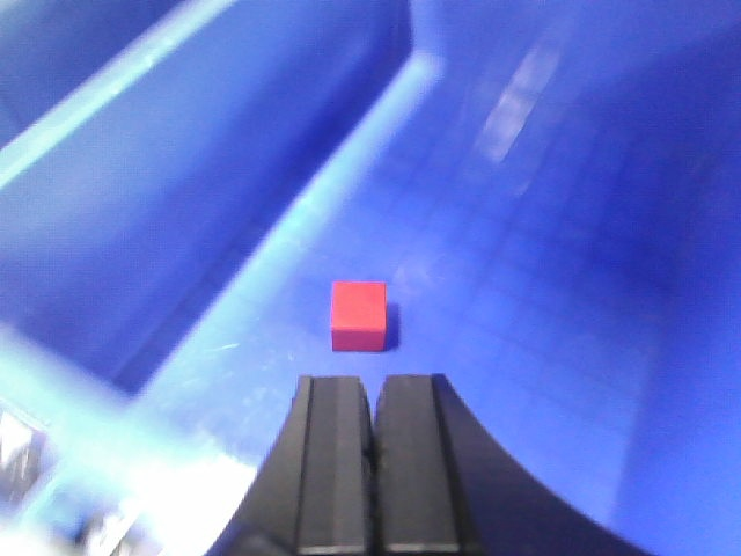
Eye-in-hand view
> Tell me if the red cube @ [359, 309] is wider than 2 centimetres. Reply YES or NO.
YES
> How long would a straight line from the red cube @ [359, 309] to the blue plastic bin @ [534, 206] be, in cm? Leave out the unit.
19.3
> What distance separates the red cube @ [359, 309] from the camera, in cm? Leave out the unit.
37.1
